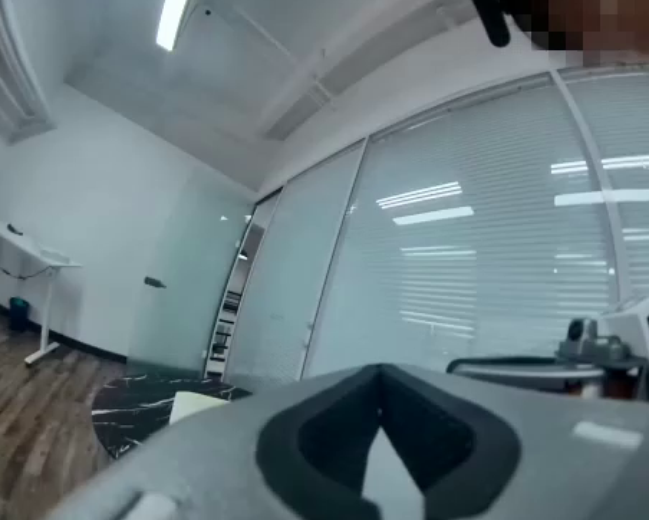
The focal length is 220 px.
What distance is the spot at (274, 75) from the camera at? The spot at (274, 75) sits 202.8 centimetres from the camera.
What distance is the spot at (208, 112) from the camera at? The spot at (208, 112) sits 248.9 centimetres from the camera.
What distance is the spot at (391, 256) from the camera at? The spot at (391, 256) sits 80.2 centimetres from the camera.
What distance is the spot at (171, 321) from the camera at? The spot at (171, 321) sits 218.2 centimetres from the camera.
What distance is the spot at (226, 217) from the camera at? The spot at (226, 217) sits 256.9 centimetres from the camera.
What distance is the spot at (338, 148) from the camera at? The spot at (338, 148) sits 145.7 centimetres from the camera.
